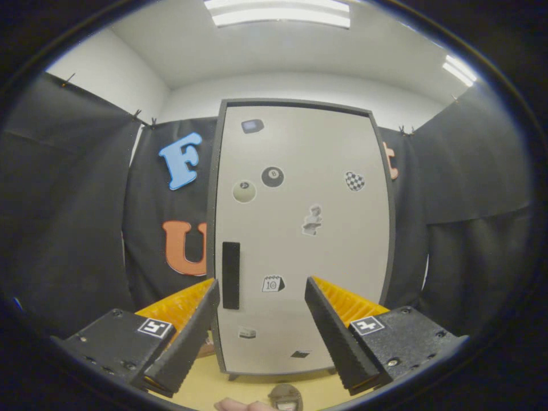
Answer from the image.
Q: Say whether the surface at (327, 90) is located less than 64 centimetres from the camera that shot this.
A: No
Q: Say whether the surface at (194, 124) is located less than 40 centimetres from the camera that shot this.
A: No
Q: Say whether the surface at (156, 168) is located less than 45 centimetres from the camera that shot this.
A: No
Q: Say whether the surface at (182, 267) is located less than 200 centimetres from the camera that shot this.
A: Yes
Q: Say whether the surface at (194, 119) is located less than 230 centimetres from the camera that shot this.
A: Yes
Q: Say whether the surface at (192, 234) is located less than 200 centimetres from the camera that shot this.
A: Yes
